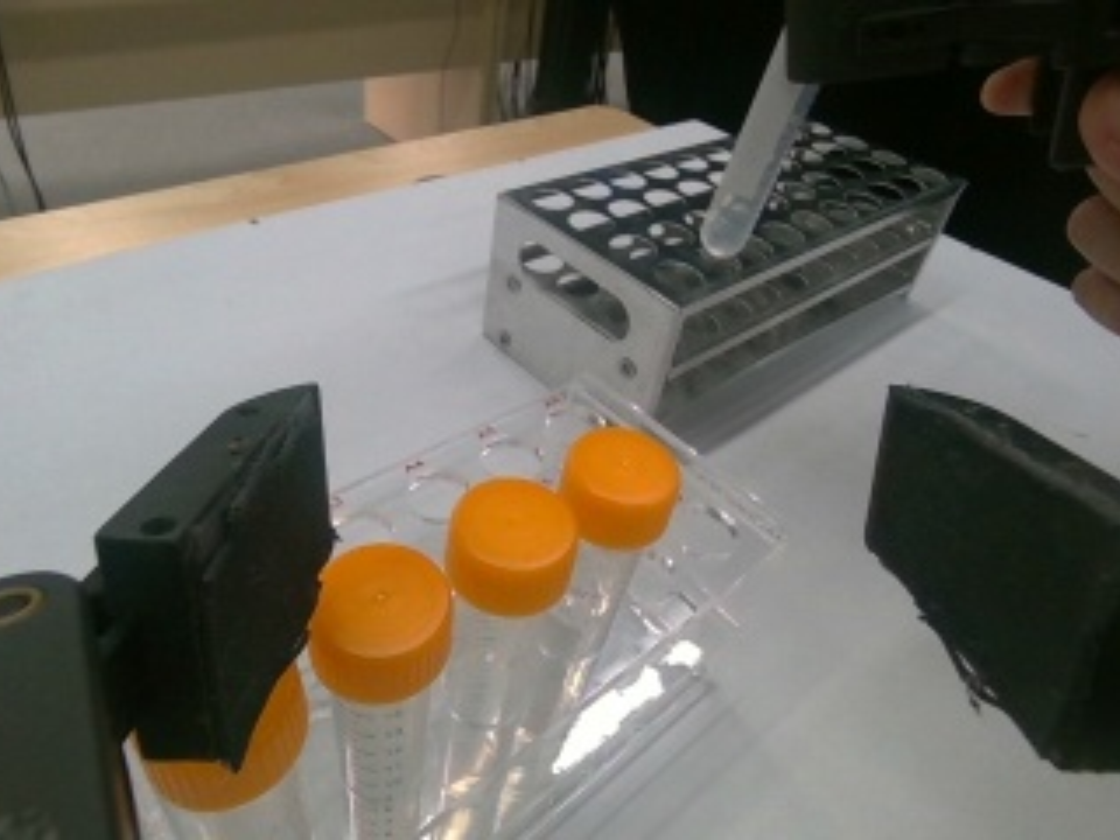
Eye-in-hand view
Input: Give the pixel coordinates of an orange cap.
Output: <621, 484>
Input: Point to the metal rack, then give the depth in cm.
Output: <621, 306>, 30.5 cm
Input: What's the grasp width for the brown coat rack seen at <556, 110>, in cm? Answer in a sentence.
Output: I don't see the brown coat rack anywhere in the frame.
